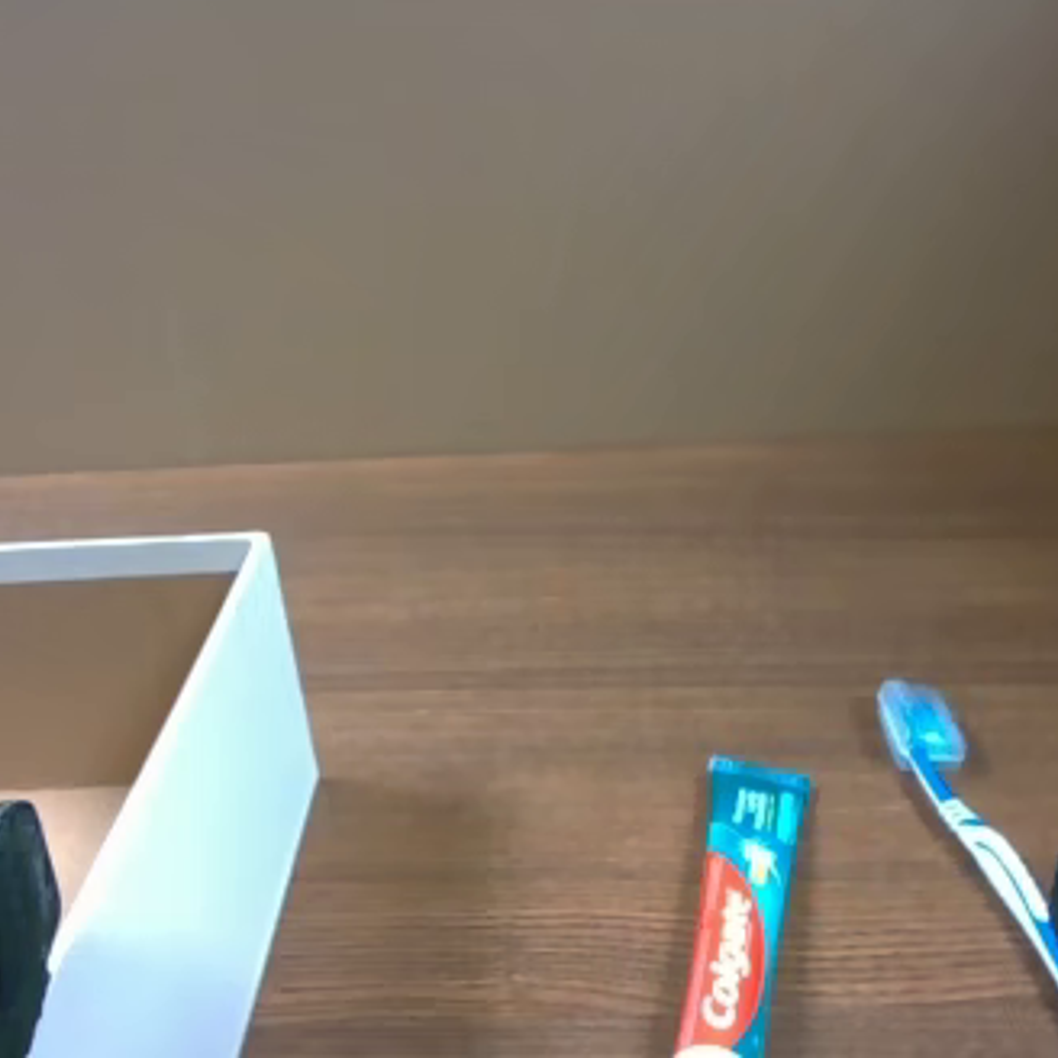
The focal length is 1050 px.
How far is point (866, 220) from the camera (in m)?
0.576
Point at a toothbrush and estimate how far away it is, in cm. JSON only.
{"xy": [917, 720], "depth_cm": 37.7}
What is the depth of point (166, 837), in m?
0.251
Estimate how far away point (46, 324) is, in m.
0.591
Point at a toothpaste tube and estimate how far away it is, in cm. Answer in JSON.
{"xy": [759, 795], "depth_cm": 34.8}
